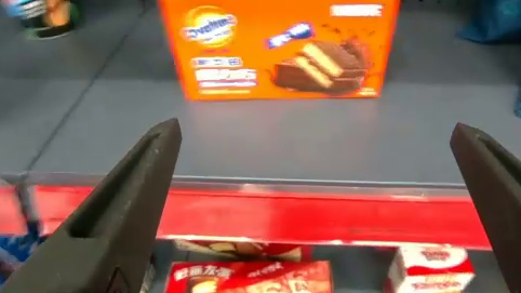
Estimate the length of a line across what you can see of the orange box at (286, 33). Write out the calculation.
True size ≈ 17.7 cm
Edge pixels: (168, 36), (393, 32)
Size in pixels = √((393 - 168)² + (36 - 32)²) = 225 px
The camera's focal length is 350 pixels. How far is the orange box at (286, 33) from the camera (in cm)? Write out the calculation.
Depth = focal length · true size / size in pixels = 350 · 17.7 / 225 = 27.5 cm
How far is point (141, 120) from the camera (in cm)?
30.5
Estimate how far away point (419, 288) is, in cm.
53.5
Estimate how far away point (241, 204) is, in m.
0.258
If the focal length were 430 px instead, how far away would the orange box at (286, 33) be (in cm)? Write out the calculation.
Depth = focal length · true size / size in pixels = 430 · 17.7 / 225 = 33.8 cm
